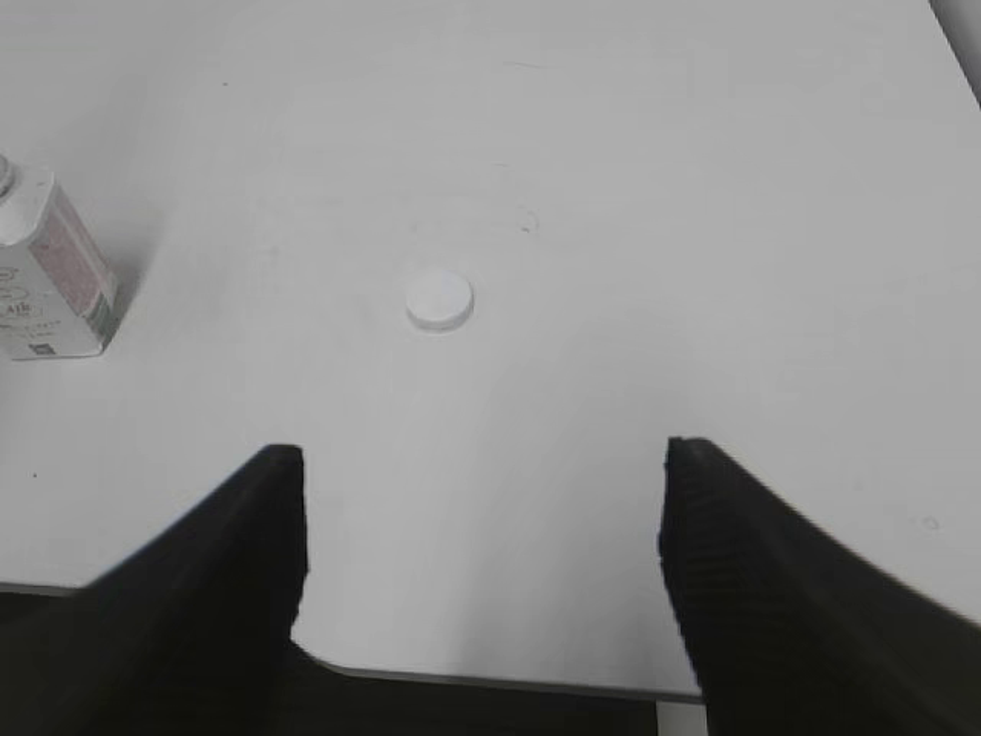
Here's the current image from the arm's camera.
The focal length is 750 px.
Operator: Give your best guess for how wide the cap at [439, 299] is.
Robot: 38 millimeters.
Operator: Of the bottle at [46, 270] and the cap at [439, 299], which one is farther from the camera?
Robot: The cap.
